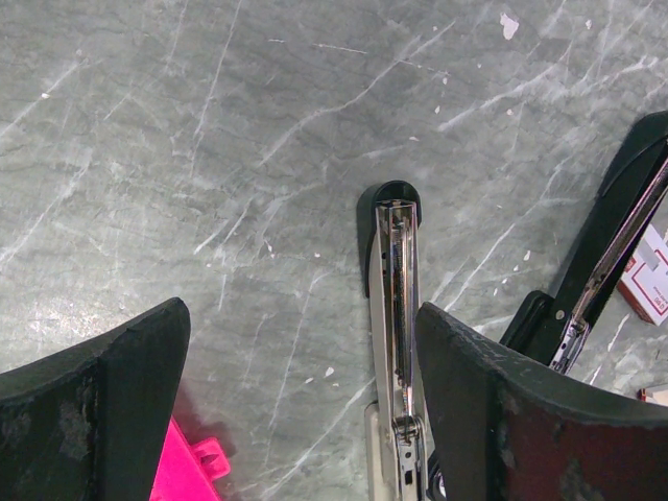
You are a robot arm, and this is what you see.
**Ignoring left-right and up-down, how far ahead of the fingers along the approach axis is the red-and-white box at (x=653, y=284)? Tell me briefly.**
Estimated 9.6 cm.

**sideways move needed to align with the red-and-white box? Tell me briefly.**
23.1 cm to the right, approximately.

